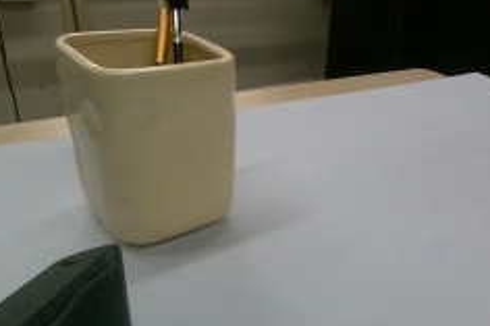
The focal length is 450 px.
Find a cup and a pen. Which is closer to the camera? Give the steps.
Cup: pixel (148, 136), depth: about 23.7 cm
Pen: pixel (162, 36), depth: about 28.6 cm
Compare the depths: 23.7 < 28.6
Answer: cup
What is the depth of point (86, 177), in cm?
27.9
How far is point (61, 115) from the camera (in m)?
1.388
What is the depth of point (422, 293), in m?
0.271
